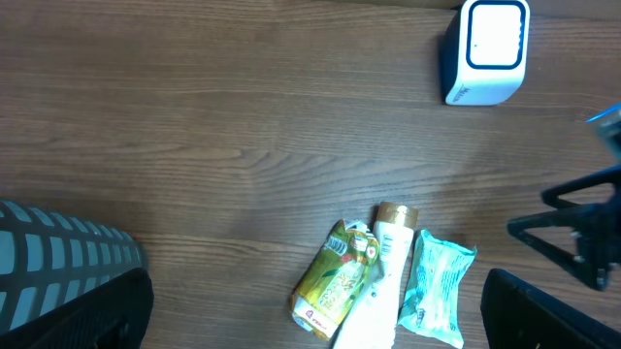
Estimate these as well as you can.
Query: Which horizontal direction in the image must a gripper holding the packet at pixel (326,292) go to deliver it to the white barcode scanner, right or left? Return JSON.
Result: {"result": "right"}
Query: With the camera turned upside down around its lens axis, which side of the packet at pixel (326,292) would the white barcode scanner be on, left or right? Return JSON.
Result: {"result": "left"}
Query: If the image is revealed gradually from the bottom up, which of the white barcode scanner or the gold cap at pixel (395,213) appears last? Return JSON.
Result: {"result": "the white barcode scanner"}
